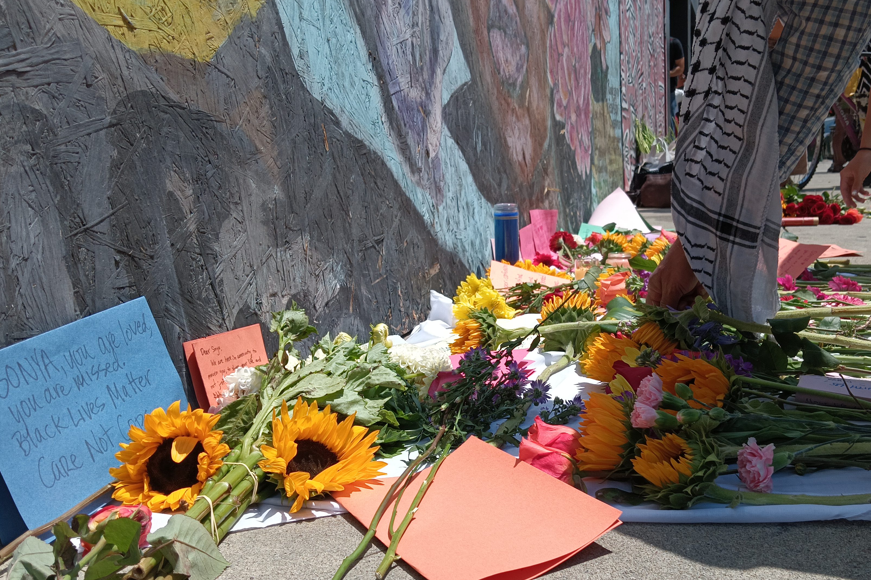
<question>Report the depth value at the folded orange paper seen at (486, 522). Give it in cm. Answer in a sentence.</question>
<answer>The range from the camera to the folded orange paper seen at (486, 522) is 80.9 centimeters.</answer>
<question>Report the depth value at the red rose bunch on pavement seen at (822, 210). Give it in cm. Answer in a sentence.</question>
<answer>The range from the camera to the red rose bunch on pavement seen at (822, 210) is 252.8 centimeters.</answer>
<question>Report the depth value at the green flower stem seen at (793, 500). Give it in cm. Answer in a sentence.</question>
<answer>The range from the camera to the green flower stem seen at (793, 500) is 81.7 centimeters.</answer>
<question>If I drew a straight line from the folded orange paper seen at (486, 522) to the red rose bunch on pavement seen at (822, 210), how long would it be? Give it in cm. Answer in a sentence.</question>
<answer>A straight line from the folded orange paper seen at (486, 522) to the red rose bunch on pavement seen at (822, 210) would be 196.7 centimeters long.</answer>
